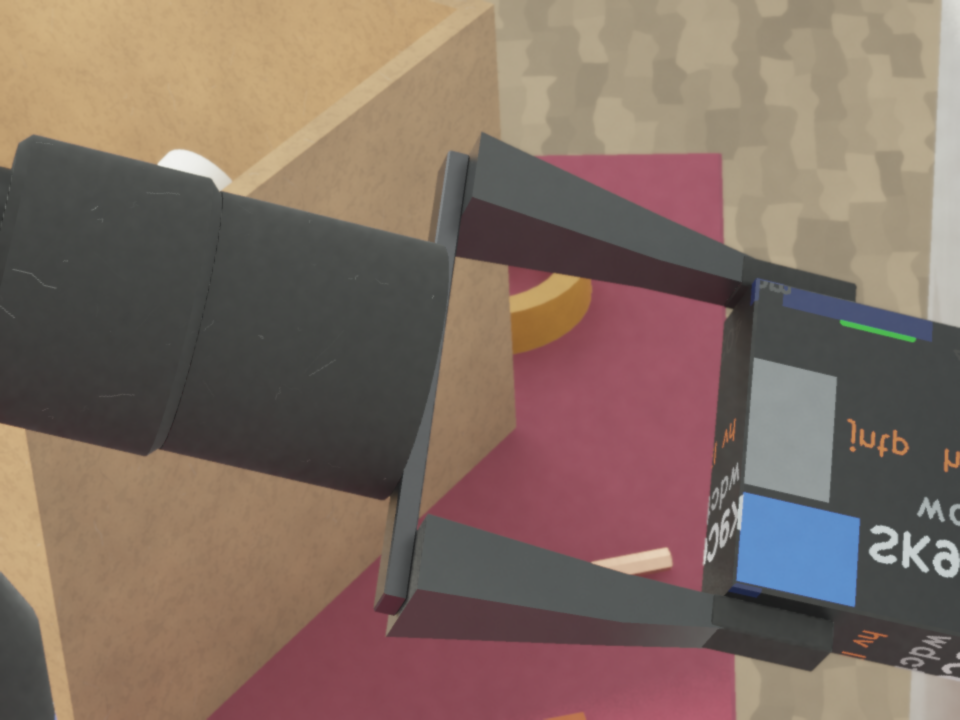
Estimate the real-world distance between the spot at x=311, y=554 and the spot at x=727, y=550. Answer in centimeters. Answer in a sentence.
The distance of the spot at x=311, y=554 from the spot at x=727, y=550 is about 52.4 cm.

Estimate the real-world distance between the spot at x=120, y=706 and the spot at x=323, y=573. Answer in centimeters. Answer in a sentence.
The distance of the spot at x=120, y=706 from the spot at x=323, y=573 is about 13.2 cm.

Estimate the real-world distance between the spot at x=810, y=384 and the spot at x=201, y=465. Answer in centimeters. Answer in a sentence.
The distance of the spot at x=810, y=384 from the spot at x=201, y=465 is about 44.1 cm.

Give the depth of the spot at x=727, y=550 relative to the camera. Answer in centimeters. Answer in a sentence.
The spot at x=727, y=550 sits 77.7 cm from the camera.

